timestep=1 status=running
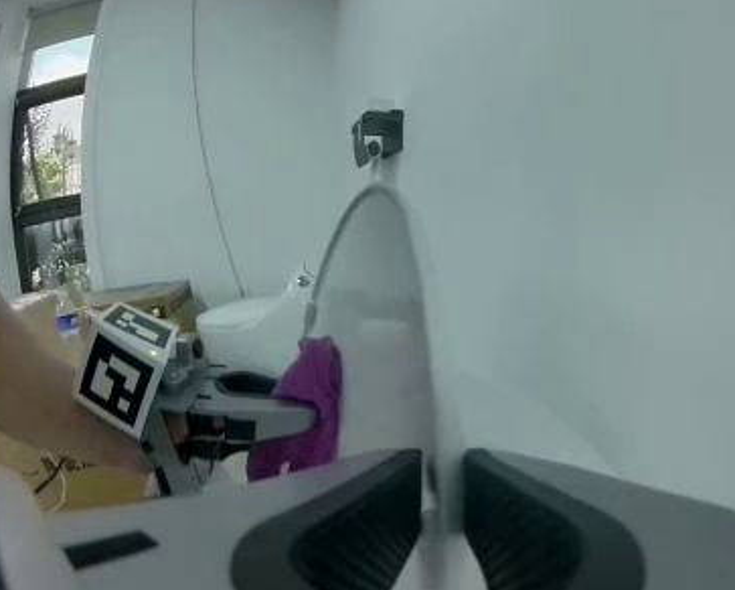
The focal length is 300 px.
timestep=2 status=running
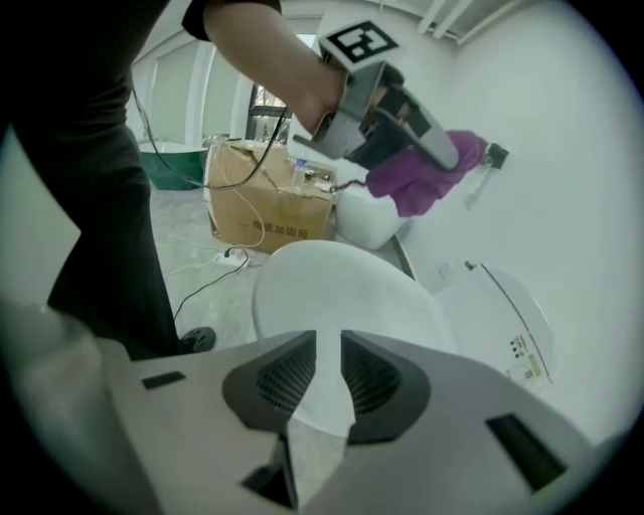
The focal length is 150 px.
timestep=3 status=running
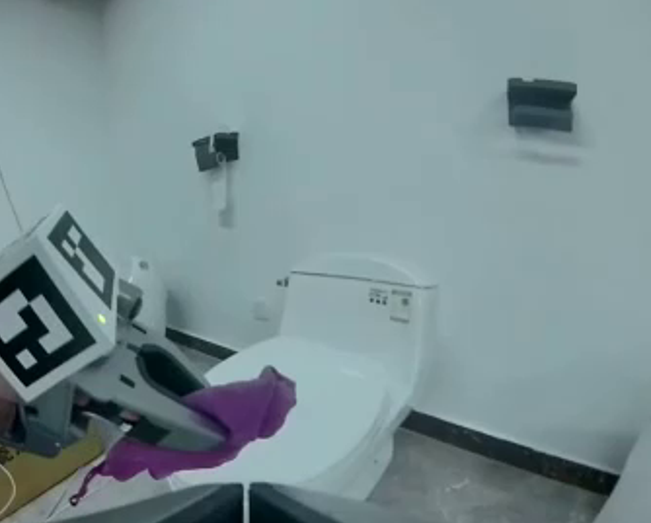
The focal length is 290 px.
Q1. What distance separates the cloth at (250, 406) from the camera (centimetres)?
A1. 18.9 centimeters

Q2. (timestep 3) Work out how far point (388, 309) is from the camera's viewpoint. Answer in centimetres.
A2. 69.3 centimeters

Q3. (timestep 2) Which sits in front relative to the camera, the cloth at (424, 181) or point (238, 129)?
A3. the cloth at (424, 181)

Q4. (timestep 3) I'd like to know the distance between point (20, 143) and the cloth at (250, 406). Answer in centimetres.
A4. 207.3 centimeters

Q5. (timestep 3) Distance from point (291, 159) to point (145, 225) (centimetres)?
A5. 109.7 centimeters

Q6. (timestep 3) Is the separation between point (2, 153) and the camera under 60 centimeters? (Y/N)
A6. N

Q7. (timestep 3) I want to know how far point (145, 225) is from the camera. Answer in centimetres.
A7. 161.3 centimeters

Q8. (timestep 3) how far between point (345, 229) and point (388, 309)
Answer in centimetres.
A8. 42.1 centimeters

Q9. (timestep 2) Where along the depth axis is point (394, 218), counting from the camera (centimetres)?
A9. 115.8 centimeters

